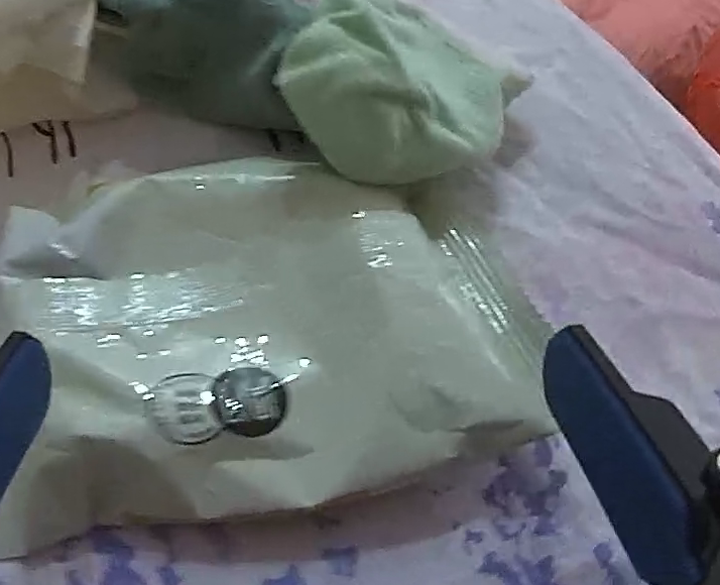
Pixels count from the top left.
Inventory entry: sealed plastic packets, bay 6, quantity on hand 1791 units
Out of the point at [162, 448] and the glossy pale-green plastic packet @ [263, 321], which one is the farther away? The glossy pale-green plastic packet @ [263, 321] is more distant.
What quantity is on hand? 1791 units
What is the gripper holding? The gripper doesn't appear to be holding anything; its fingers are open on either side of the packet.
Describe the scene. A shiny pale plastic packet with two overlapping round marks lies on a white cloth with purple patterns. Behind it are a light green soft bundle, a darker green item and a cream-coloured item. Two dark blue gripper fingers show at the left and right edges, and something red-orange is in the top right corner.
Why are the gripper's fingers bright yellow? They aren't yellow; they're dark blue and black.
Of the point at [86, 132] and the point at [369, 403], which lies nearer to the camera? the point at [369, 403]
